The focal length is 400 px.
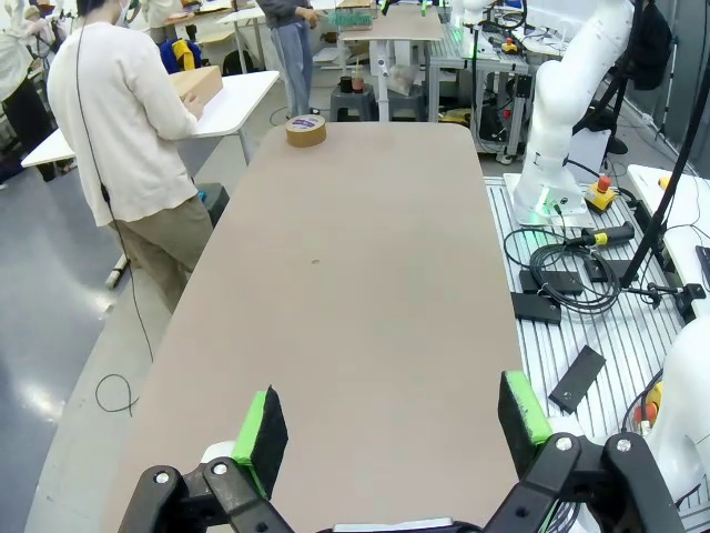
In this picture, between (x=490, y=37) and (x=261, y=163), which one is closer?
(x=261, y=163)

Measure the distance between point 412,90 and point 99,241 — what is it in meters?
2.381

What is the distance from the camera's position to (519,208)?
1044mm

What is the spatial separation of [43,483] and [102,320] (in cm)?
95.1

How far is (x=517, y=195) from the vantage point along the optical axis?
1055 mm

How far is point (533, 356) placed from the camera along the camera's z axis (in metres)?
0.744

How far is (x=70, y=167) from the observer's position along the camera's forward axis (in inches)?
127.42

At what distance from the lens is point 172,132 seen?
986 millimetres

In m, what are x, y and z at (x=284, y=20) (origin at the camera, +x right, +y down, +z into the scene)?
(-0.432, -1.598, 2.206)

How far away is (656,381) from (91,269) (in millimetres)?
2751

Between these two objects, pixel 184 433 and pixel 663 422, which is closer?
pixel 663 422

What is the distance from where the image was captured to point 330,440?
51.7cm

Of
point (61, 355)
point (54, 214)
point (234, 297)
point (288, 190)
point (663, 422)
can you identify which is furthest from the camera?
point (54, 214)

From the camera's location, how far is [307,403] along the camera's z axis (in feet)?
1.828

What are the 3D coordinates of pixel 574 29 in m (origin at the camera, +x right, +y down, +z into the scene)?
(1.286, -1.395, 1.776)

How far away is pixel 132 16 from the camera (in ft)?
9.974

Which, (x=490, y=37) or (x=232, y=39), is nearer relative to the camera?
(x=490, y=37)

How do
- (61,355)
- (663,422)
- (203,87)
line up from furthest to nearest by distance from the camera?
(61,355) > (203,87) > (663,422)

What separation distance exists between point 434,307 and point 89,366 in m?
1.796

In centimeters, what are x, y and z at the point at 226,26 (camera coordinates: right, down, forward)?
(-132.0, -257.3, 355.2)

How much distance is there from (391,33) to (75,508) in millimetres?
2779

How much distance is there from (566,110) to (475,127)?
180.7 centimetres

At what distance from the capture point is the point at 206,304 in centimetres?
70.0
